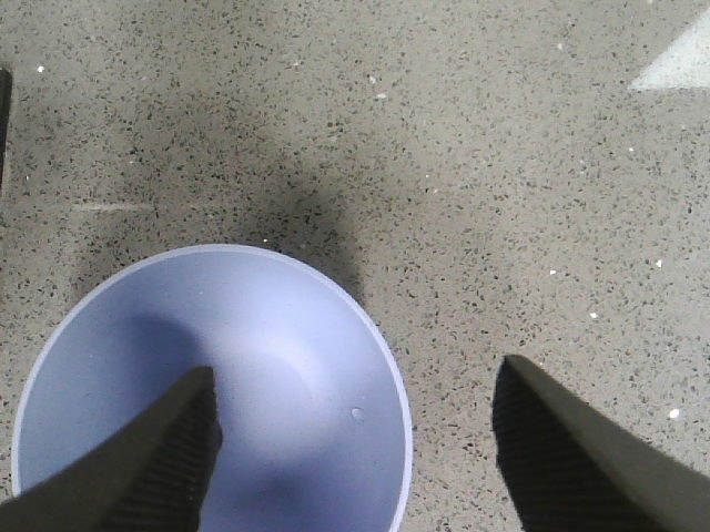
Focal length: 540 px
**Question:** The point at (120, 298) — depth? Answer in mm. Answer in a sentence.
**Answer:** From the lens, the point at (120, 298) is about 227 mm away.

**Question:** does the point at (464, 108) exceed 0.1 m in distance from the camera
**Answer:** yes

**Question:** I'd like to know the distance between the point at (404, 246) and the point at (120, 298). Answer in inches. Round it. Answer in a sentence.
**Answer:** In the real scene, the point at (404, 246) and the point at (120, 298) are separated by 5 in, point to point.

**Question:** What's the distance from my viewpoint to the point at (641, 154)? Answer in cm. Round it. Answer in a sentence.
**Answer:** From the viewpoint of this photo, the point at (641, 154) is 30 cm away.

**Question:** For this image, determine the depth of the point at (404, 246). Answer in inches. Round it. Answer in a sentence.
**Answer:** The range from the camera to the point at (404, 246) is 11 in.

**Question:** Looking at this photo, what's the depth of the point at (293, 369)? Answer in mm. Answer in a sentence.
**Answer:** The point at (293, 369) lies at roughly 264 mm from the camera.

